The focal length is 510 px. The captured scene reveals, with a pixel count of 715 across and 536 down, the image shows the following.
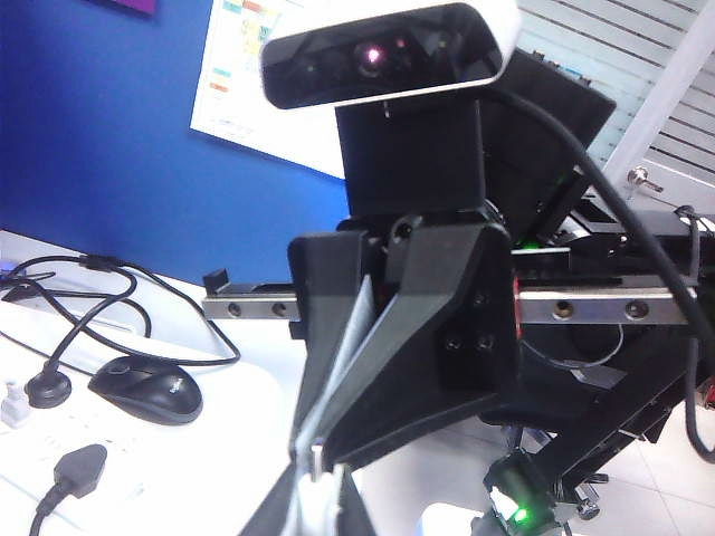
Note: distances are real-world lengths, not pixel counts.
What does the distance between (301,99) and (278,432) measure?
1.484ft

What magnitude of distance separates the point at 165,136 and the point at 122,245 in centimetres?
19.1

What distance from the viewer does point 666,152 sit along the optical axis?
75.45 inches

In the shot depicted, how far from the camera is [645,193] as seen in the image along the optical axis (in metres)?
2.009

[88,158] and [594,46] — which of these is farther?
[594,46]

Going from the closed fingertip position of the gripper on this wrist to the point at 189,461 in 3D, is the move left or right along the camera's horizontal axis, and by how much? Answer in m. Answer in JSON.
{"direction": "left", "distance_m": 0.158}

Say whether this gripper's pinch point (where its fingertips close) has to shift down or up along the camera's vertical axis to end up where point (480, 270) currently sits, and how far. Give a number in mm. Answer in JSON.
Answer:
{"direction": "up", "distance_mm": 38}

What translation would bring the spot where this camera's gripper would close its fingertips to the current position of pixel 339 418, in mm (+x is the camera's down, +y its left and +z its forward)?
(-7, -3, 11)

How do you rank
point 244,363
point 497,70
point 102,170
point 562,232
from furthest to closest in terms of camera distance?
1. point 102,170
2. point 244,363
3. point 562,232
4. point 497,70

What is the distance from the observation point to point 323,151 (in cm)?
65.3

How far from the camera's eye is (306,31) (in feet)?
0.473

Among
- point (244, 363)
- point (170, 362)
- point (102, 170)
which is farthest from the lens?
point (102, 170)

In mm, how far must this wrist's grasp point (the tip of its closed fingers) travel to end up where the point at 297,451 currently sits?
6

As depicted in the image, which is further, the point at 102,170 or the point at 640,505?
the point at 640,505

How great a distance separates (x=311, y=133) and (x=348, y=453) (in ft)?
1.887

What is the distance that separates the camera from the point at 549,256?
161 millimetres

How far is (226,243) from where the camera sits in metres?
0.734

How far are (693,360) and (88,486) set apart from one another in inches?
18.94

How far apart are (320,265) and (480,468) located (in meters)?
1.676

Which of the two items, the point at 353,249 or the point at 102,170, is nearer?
the point at 353,249

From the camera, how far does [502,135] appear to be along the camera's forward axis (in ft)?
0.733

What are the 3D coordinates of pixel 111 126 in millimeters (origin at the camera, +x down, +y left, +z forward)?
(-182, 326, 651)

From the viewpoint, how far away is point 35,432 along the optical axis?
1.404 ft

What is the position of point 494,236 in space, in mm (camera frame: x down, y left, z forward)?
(-10, -37, 147)

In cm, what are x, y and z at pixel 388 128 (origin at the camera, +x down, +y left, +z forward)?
(-4.8, -0.7, 17.1)

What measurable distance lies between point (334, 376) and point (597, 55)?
1.960m

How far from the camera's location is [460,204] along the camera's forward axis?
0.177 meters
